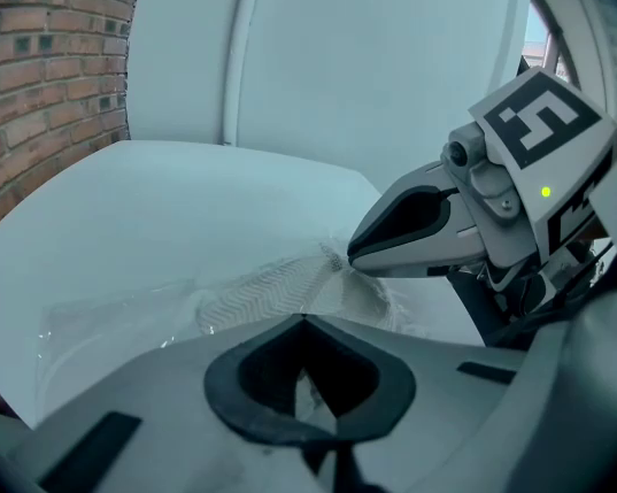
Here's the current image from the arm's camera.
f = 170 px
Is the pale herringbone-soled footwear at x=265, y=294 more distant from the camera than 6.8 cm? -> yes
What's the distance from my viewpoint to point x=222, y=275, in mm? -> about 146 mm
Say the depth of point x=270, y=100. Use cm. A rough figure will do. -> about 41 cm
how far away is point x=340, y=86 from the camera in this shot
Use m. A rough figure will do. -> about 0.39 m
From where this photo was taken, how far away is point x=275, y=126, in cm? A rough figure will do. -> about 46 cm
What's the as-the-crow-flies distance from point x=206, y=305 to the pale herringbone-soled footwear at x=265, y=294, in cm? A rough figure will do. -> about 5 cm
